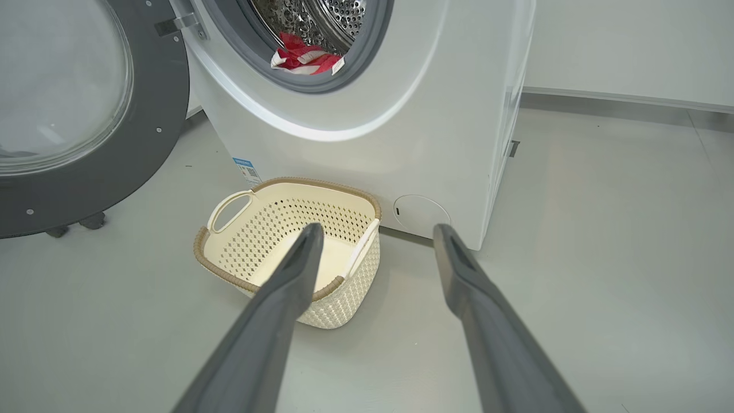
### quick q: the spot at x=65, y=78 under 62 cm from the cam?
Yes.

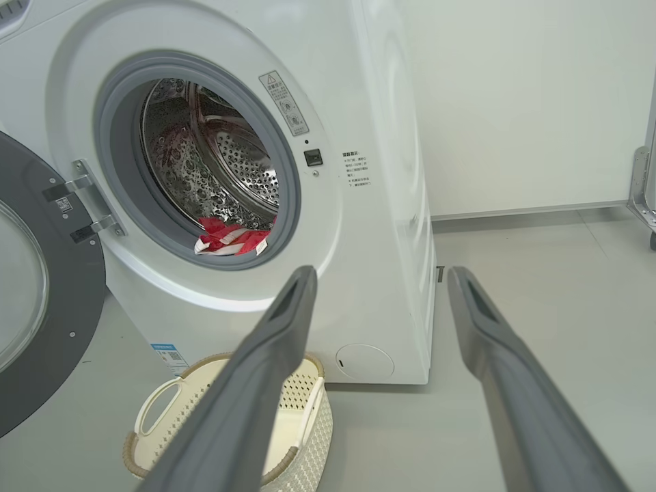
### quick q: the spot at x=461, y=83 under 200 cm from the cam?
Yes.

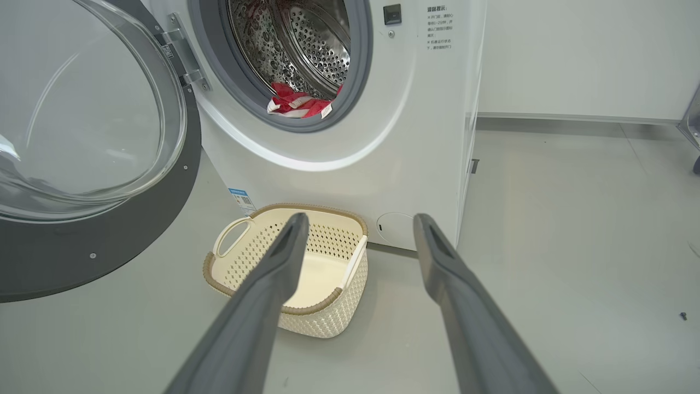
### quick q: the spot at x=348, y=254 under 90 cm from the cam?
Yes.

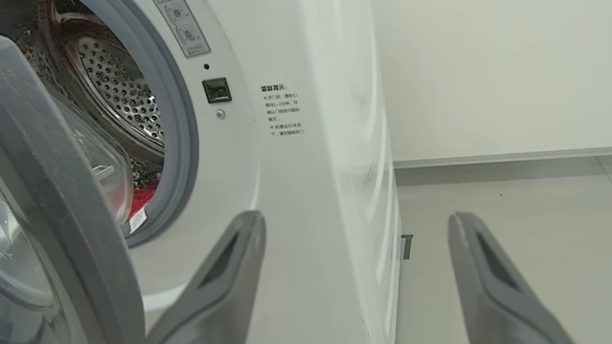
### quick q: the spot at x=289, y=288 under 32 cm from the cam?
No.

